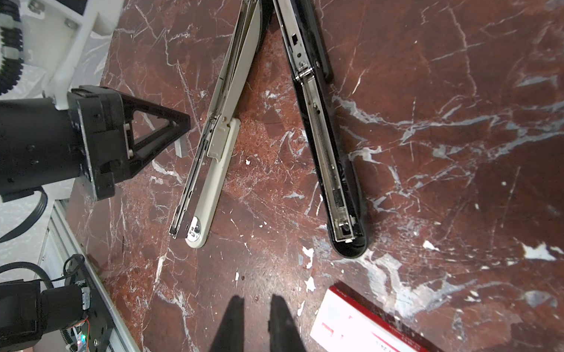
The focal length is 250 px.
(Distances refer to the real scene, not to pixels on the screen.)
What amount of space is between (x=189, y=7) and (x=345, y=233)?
378mm

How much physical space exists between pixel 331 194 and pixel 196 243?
18.0 centimetres

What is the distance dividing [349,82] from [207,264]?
23.6 centimetres

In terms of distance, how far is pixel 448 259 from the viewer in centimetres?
17.8

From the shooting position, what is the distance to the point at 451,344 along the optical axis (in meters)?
0.17

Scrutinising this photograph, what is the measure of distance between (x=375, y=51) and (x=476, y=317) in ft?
0.61

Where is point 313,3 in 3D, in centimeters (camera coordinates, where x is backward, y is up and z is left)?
(-25.1, 16.2, -3.0)

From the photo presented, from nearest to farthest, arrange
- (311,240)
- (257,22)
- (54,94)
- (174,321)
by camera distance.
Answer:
1. (54,94)
2. (311,240)
3. (257,22)
4. (174,321)

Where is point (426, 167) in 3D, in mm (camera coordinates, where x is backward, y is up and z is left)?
(-189, 6, -99)

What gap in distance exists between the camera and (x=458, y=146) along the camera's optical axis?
0.593 feet

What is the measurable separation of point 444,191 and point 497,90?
0.07m

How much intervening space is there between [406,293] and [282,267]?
100mm

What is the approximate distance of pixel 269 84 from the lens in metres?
0.27

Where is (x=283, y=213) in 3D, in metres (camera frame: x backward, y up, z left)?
(-0.245, -0.034, 0.000)

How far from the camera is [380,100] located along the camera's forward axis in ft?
0.69

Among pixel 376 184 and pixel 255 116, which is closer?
pixel 376 184

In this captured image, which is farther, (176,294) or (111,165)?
(176,294)

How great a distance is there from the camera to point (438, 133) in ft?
0.61

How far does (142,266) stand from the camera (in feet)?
1.17

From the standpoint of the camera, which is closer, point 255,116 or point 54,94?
point 54,94

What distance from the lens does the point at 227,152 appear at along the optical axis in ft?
0.92

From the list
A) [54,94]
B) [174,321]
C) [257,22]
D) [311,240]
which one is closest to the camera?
[54,94]

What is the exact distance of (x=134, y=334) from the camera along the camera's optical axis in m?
0.35
